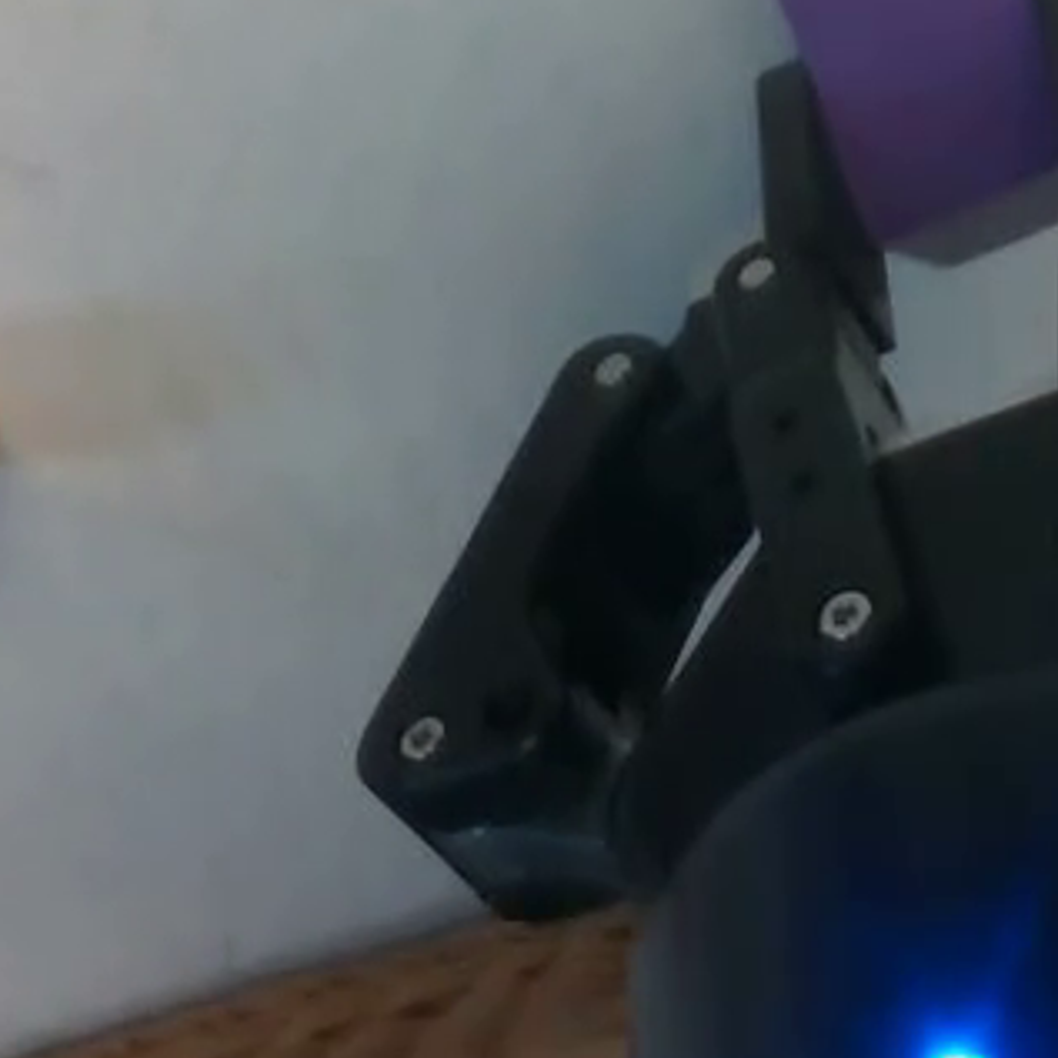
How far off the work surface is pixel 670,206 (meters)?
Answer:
0.000 metres
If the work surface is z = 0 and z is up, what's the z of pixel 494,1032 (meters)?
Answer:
0.043 metres
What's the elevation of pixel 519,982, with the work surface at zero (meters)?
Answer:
0.029 metres
